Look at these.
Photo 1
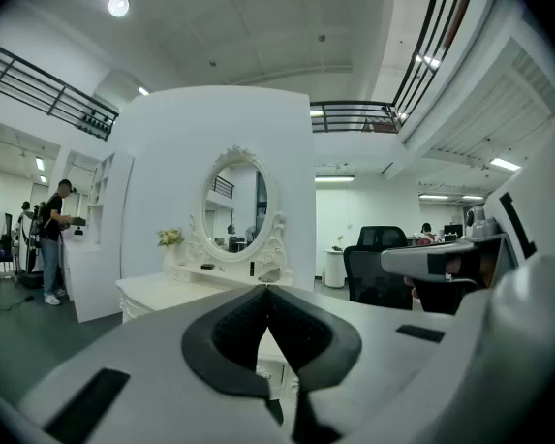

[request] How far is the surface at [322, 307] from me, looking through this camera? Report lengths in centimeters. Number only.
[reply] 7.4
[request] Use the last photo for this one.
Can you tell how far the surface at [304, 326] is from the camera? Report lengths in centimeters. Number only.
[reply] 6.9
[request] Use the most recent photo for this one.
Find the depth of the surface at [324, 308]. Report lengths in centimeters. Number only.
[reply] 7.3
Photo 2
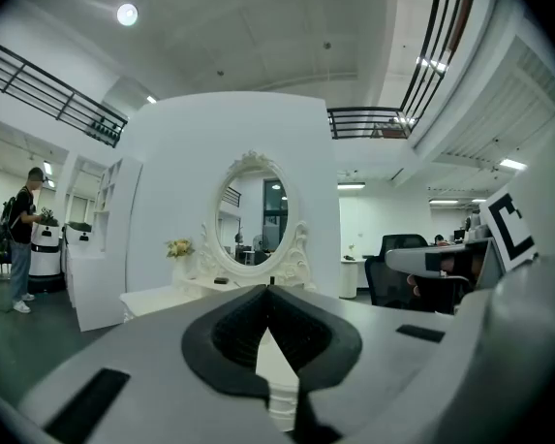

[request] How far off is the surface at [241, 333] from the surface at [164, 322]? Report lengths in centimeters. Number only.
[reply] 4.4
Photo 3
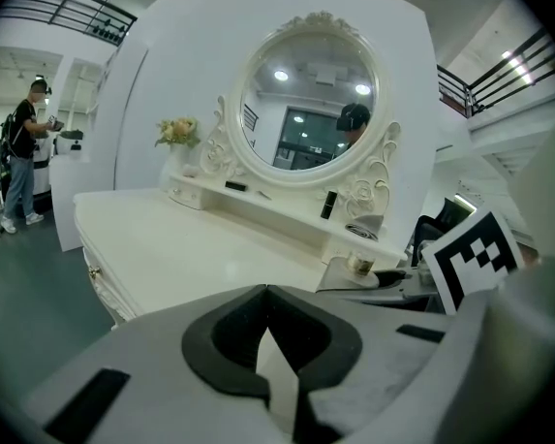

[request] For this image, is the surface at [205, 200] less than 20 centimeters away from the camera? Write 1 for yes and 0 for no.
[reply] 0
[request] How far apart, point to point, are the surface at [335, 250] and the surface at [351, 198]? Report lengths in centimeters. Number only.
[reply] 16.2
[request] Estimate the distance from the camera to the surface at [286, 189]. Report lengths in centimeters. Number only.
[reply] 44.7
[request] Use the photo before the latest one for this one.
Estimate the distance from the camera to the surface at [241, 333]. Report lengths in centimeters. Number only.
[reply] 7.4
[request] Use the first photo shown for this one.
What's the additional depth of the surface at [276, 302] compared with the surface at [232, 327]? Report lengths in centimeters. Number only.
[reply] 2.8
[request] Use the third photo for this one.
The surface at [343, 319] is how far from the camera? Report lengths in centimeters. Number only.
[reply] 6.2
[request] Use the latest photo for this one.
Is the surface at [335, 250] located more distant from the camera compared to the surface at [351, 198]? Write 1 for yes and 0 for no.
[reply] 0
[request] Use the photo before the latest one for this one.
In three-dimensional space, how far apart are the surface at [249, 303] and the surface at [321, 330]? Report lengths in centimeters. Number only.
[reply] 4.5
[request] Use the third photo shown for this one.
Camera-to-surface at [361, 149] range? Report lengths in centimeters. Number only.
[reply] 35.1
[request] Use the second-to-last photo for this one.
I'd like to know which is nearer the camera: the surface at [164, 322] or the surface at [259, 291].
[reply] surface at [164, 322]
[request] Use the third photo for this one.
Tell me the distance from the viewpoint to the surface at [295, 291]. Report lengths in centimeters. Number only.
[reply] 9.8
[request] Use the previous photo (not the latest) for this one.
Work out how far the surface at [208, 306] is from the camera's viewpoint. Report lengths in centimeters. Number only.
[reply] 7.2
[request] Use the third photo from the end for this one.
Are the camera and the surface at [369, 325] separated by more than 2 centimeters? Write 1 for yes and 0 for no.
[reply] 1
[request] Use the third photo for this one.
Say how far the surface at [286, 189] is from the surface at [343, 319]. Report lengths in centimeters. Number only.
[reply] 41.2
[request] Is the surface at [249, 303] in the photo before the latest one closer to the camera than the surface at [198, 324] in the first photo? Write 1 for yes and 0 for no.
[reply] 0
